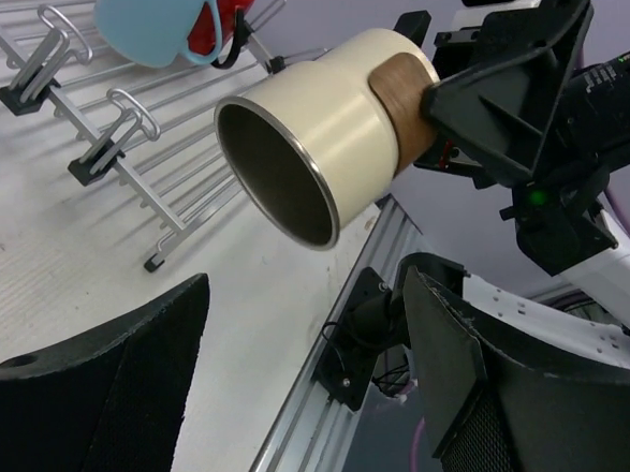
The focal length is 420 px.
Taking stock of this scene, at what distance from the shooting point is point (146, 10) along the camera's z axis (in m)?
0.38

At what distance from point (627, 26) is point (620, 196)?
239 mm

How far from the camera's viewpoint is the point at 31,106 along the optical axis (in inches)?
12.49

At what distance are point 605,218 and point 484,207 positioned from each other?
37.4 centimetres

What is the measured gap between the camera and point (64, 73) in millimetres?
412

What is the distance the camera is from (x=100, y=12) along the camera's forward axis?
395mm

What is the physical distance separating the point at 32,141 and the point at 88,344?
0.35 metres

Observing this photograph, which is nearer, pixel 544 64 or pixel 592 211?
pixel 544 64

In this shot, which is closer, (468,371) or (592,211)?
(468,371)

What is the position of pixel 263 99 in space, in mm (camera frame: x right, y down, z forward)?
(-20, -52, 161)

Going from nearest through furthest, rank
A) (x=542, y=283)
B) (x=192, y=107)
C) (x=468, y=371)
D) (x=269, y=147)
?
(x=468, y=371) < (x=269, y=147) < (x=192, y=107) < (x=542, y=283)

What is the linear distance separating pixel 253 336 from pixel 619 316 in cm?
34.7

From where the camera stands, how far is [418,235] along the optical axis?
2.527ft

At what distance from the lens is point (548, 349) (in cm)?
8.3

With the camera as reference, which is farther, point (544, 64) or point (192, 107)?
point (192, 107)

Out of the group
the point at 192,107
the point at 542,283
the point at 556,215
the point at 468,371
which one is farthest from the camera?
the point at 542,283

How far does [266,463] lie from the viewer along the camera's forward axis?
379 millimetres

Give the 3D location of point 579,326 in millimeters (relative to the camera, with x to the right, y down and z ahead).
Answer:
(283, 97, 435)

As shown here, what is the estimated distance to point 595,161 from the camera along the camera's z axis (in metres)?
0.29

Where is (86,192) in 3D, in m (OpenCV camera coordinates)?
(-0.203, -0.039, 0.377)

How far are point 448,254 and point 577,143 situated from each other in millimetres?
514

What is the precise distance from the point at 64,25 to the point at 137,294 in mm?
217

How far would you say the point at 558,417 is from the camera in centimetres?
6.4
